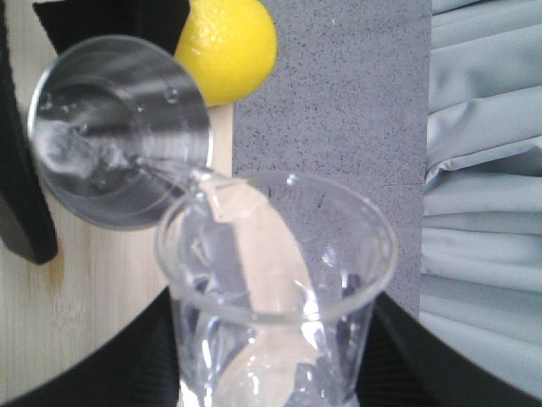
pixel (x=75, y=378) depth (from camera) ... 0.068 m
less depth (pixel (x=376, y=203) vs pixel (x=195, y=223)) ... Pixel (x=195, y=223)
pixel (x=5, y=143) distance from lens ... 0.091 m
